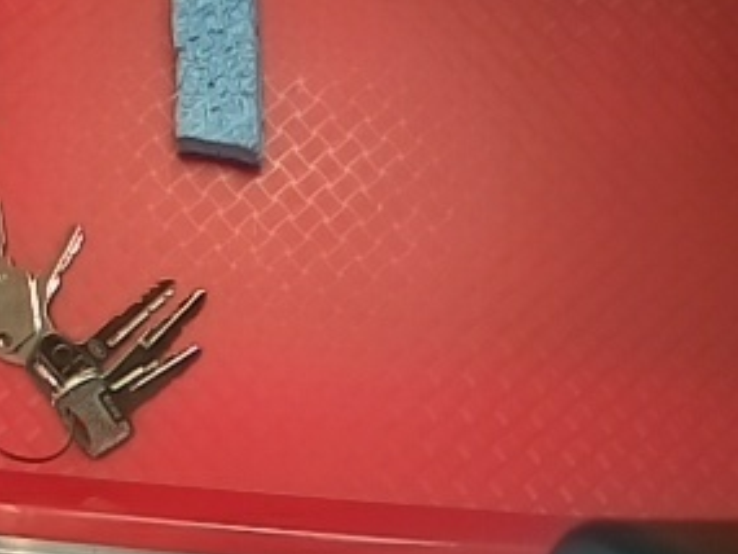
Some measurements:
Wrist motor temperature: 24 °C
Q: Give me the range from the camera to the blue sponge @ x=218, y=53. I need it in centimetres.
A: 29.4
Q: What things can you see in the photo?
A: I can see a bunch of metal keys and a blue sponge on a red textured tray.
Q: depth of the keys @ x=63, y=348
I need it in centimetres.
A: 28.4
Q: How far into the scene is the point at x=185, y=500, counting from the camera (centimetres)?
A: 28.6
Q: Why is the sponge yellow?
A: It isn't yellow; it's blue.
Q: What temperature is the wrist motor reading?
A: The wrist motor is reading 24 °C.
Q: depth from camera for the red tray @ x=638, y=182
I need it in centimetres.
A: 33.4
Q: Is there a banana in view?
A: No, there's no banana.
